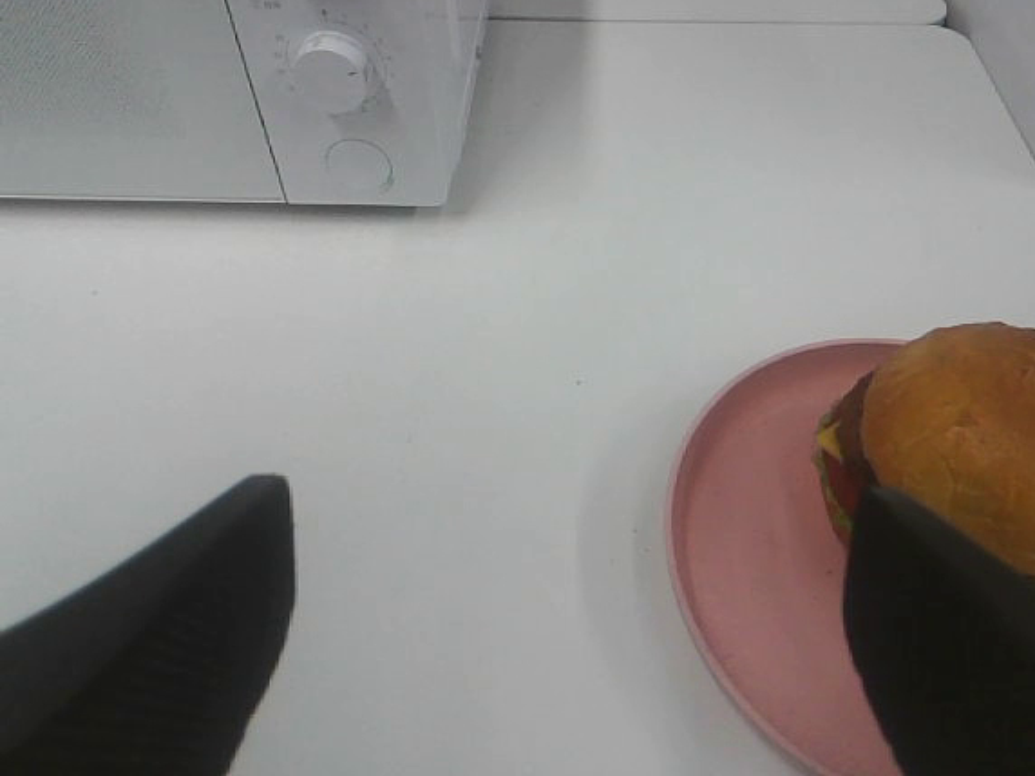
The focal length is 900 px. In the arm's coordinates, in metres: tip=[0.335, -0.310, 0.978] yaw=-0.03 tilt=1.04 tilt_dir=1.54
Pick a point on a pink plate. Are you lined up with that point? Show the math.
Pink plate: pixel (760, 548)
Where the gripper would land if lowered straight down: below the image
Offset right in the image ≈ 0.081 m
Offset up in the image ≈ 0.101 m
Image right, in the arm's axes = (cos(yaw), sin(yaw)) = (cos(-0.03), sin(-0.03)) = (1.000, -0.030)
Image up, in the arm's axes = (-sin(yaw), cos(yaw)) = (0.030, 1.000)
Move = offset right × image right + offset up × image up = 0.081 × (1.000, -0.030) + 0.101 × (0.030, 1.000) = (0.084, 0.099) m
Goal = tip + move = (0.335, -0.310) + (0.084, 0.099) = (0.419, -0.211) m
Length of the move = √(0.084² + 0.099²) = 0.130 m
Lined up (within 0.02 m)? 0.130 ≥ 0.02, so no
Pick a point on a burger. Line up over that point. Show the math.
Burger: pixel (1005, 453)
Where the gripper would land if lowered straight down: below the image
Offset right in the image ≈ 0.146 m
Offset up in the image ≈ 0.099 m
Image right, in the arm's axes = (cos(yaw), sin(yaw)) = (cos(-0.03), sin(-0.03)) = (1.000, -0.030)
Image up, in the arm's axes = (-sin(yaw), cos(yaw)) = (0.030, 1.000)
Move = offset right × image right + offset up × image up = 0.146 × (1.000, -0.030) + 0.099 × (0.030, 1.000) = (0.149, 0.095) m
Goal = tip + move = (0.335, -0.310) + (0.149, 0.095) = (0.484, -0.215) m
Length of the move = √(0.149² + 0.095²) = 0.177 m
Already lined up (within 0.02 m)? 0.177 ≥ 0.02, so no
